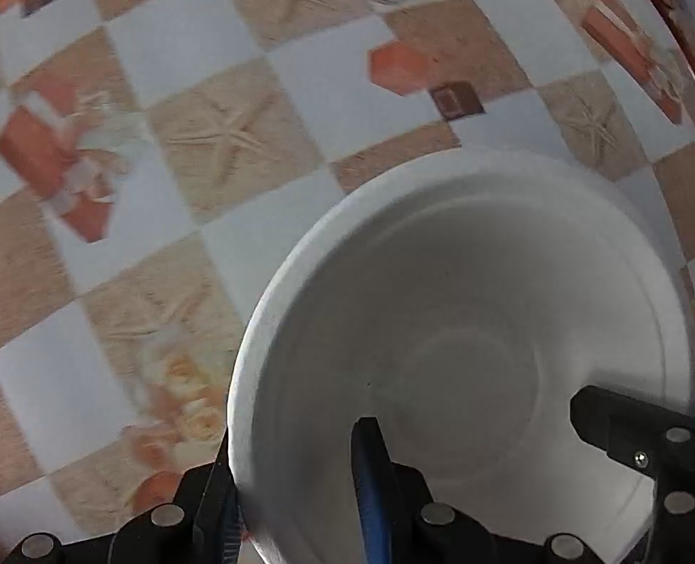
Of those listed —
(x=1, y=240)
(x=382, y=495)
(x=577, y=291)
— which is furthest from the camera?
(x=1, y=240)

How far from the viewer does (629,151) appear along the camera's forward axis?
23.0 centimetres

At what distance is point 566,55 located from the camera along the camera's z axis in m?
0.228

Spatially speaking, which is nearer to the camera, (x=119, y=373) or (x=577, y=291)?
(x=577, y=291)

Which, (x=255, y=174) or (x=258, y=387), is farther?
(x=255, y=174)

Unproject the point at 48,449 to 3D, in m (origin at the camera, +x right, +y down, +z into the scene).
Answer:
(-0.152, 0.084, 0.175)

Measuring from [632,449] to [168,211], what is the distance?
0.669 ft

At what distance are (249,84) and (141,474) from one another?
20.0 cm

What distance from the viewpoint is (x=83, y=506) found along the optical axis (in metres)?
0.175

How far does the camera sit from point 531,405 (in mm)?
142

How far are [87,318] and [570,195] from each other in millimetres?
202

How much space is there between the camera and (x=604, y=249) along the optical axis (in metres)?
0.108

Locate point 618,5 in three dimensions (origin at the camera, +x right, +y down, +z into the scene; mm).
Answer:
(213, -216, 240)

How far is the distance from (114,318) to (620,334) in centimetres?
20.6

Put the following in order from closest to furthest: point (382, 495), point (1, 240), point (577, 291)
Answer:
point (382, 495), point (577, 291), point (1, 240)

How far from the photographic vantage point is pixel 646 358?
0.113 m

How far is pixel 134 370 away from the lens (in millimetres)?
185

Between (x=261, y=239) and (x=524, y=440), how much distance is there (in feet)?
0.455

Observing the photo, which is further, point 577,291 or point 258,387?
point 577,291

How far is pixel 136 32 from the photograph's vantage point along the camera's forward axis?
0.194 meters

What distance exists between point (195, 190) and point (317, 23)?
0.112 metres

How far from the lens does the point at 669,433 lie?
0.286 ft

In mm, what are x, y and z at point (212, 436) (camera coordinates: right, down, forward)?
(-62, 71, 188)
